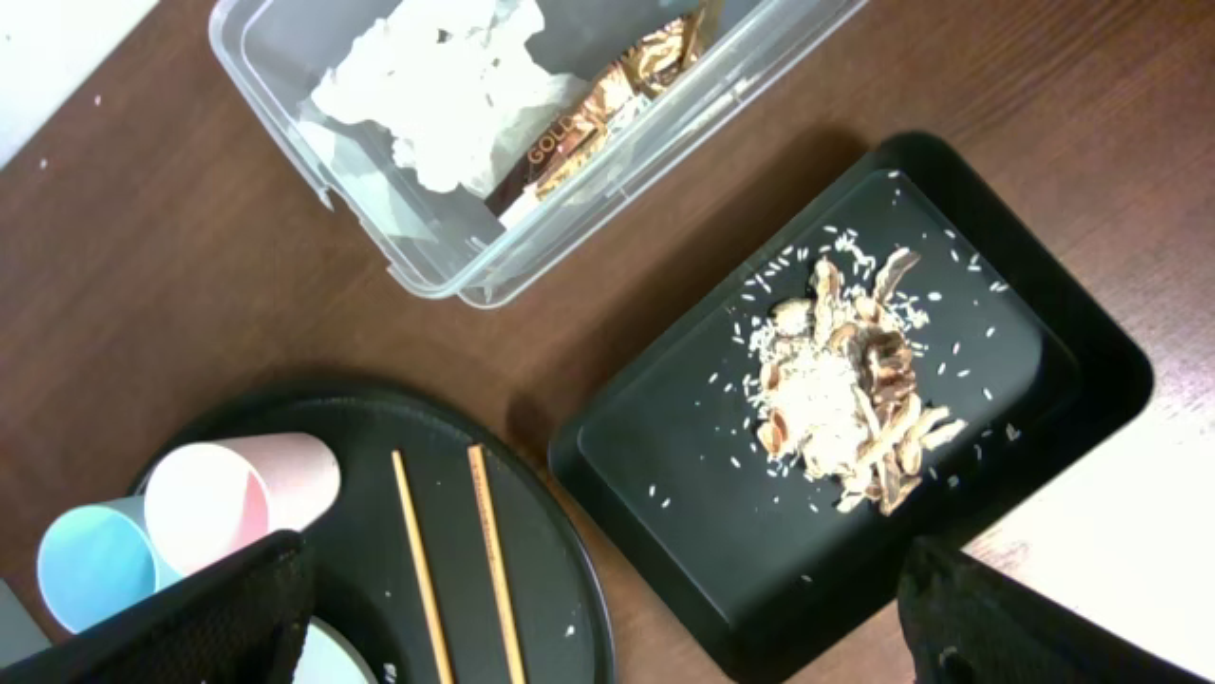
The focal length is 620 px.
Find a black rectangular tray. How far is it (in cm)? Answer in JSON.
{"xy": [769, 569], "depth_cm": 36.9}
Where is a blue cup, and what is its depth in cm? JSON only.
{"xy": [103, 570], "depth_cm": 37.1}
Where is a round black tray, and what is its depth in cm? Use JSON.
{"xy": [373, 418], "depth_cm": 39.9}
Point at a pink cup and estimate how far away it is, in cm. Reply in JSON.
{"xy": [242, 487], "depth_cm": 34.7}
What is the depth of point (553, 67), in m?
0.373
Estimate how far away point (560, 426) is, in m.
0.366
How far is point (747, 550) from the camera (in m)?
0.370
